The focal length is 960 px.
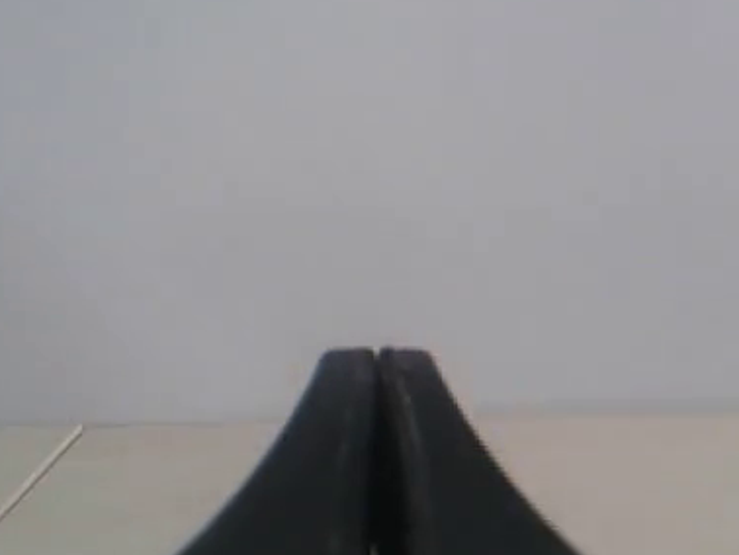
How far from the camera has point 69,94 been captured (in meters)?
0.638

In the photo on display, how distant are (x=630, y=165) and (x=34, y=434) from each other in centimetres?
47.6

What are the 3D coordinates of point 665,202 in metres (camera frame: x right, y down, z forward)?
(0.192, -0.049, 0.623)

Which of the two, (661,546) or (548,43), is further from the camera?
(548,43)

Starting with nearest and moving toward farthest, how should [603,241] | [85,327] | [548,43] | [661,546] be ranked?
1. [661,546]
2. [548,43]
3. [603,241]
4. [85,327]

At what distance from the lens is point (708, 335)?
0.656m

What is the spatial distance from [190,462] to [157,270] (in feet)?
0.436

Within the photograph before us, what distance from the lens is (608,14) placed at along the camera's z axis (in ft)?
1.899

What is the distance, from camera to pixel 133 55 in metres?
0.623

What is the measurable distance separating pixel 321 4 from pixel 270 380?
0.273 metres

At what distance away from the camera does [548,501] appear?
593 mm

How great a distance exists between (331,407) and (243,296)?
590 millimetres

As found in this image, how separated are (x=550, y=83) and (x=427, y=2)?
9.3cm

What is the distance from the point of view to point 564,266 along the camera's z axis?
2.128 ft

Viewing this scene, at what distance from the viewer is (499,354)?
67.9 cm

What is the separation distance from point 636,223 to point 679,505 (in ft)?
0.569

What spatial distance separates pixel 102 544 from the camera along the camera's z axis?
59.6 cm

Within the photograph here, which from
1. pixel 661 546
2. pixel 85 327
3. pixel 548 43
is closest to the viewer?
pixel 661 546

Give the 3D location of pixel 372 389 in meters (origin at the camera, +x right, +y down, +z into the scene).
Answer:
(0.000, 0.012, 0.105)

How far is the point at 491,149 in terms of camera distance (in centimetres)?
62.1

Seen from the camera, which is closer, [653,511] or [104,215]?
[653,511]

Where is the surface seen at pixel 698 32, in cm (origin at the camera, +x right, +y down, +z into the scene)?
(20.2, -15.0, 57.8)
